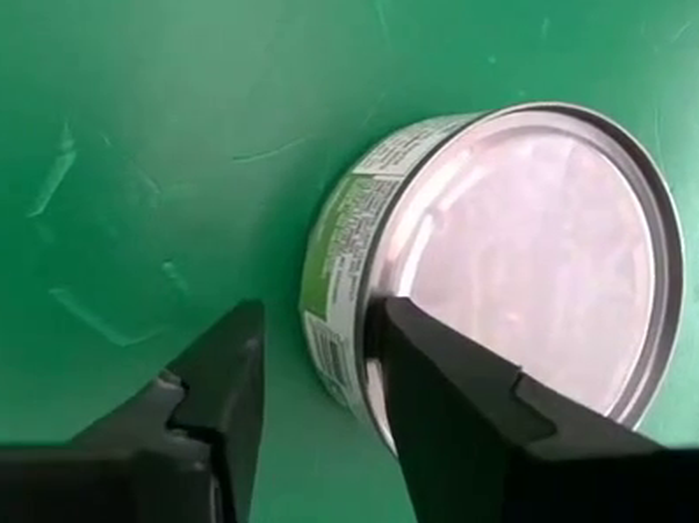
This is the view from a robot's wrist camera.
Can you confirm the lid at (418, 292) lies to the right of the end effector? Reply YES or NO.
YES.
